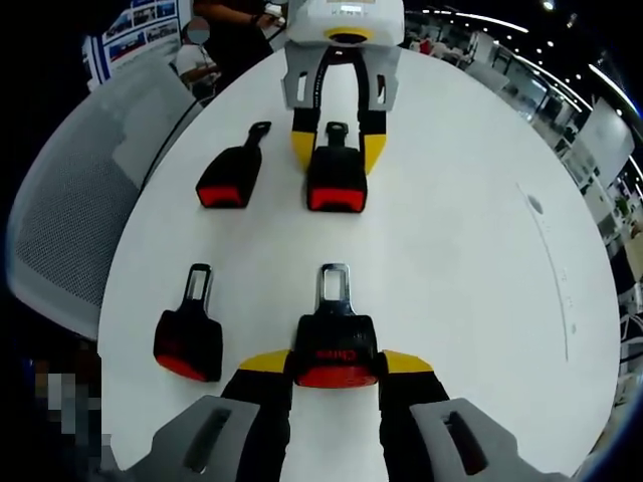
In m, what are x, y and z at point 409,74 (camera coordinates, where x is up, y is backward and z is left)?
(0.557, -0.475, -0.260)

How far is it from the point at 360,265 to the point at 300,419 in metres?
0.129

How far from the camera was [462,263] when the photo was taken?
17.6 centimetres

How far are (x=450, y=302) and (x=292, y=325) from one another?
132 millimetres

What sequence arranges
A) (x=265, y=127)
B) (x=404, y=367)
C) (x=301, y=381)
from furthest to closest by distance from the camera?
(x=265, y=127) > (x=301, y=381) > (x=404, y=367)

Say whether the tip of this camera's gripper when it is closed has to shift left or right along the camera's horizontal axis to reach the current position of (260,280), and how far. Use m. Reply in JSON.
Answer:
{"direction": "left", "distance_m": 0.057}

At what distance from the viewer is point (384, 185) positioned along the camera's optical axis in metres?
0.214

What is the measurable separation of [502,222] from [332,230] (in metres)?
0.224

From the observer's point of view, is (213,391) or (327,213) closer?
(213,391)

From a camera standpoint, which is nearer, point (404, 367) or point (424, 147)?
point (404, 367)

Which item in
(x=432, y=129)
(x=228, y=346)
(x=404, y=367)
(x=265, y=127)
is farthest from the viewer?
(x=432, y=129)

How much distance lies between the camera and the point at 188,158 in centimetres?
23.2

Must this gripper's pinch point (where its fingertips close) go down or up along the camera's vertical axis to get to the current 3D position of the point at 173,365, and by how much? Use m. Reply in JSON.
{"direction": "down", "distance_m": 0.018}

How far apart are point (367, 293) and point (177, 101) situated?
0.465 m

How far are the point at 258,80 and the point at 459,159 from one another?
1.556ft

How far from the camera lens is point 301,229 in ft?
0.605

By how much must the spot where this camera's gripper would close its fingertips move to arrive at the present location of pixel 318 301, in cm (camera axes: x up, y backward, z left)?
(2.2, -2.9, 1.1)

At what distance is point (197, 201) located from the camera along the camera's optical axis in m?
0.196

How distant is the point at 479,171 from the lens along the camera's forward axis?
24.9 cm

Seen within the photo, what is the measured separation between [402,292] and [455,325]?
58 mm

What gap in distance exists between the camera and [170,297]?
0.484 ft

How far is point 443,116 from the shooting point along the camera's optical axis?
32.6 centimetres

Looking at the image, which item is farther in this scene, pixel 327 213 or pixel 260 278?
pixel 327 213

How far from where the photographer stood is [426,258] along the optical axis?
17.7 cm

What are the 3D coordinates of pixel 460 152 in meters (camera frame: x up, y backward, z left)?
(0.153, -0.266, -0.211)

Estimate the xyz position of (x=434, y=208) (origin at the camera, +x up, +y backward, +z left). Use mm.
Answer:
(43, -204, -113)

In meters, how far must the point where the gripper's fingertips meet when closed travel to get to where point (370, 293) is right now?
0.052
